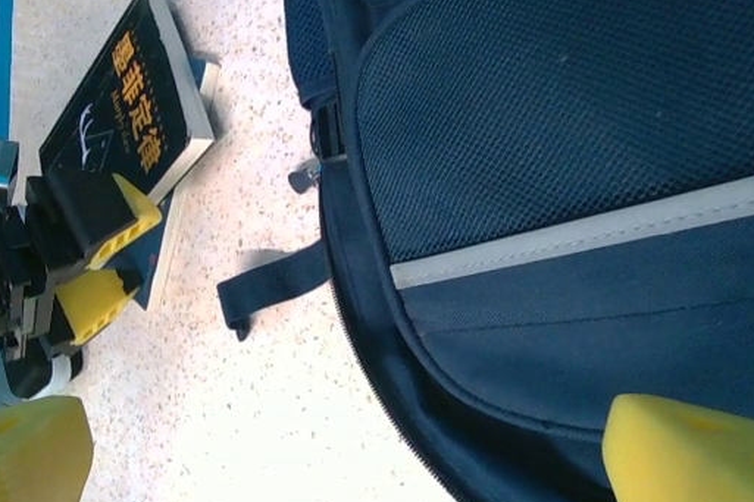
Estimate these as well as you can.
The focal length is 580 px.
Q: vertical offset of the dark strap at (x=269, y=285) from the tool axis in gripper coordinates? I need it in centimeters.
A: 11.1 cm down.
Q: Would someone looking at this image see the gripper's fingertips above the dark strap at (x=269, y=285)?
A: No.
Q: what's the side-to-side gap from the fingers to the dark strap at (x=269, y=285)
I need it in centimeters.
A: 4.1 cm to the left.
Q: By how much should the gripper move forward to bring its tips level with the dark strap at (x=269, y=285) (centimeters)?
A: 20.8 cm.
